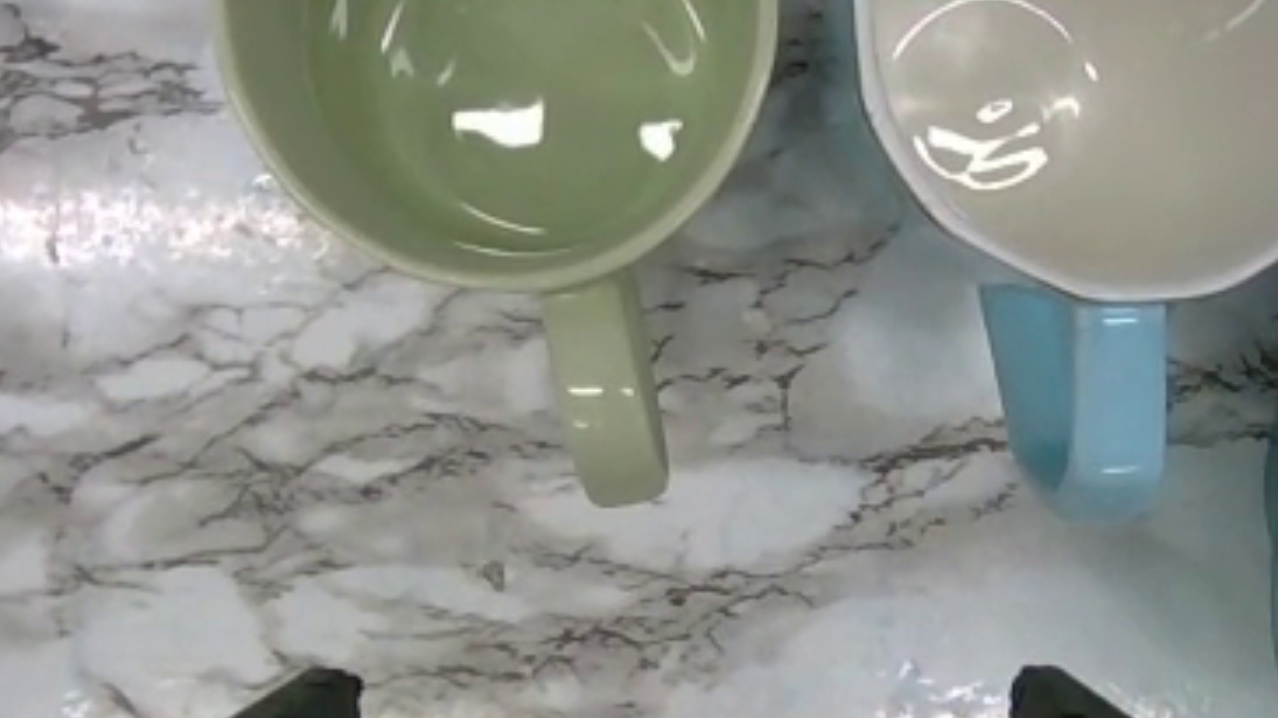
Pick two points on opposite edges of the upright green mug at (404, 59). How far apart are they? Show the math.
Real span ≈ 8.2 cm
Opposite edges: (216, 11), (742, 146)
Span in pixels = √((742 - 216)² + (146 - 11)²) = 543 px
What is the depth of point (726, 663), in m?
0.319
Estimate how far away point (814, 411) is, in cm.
30.9
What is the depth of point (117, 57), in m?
0.291
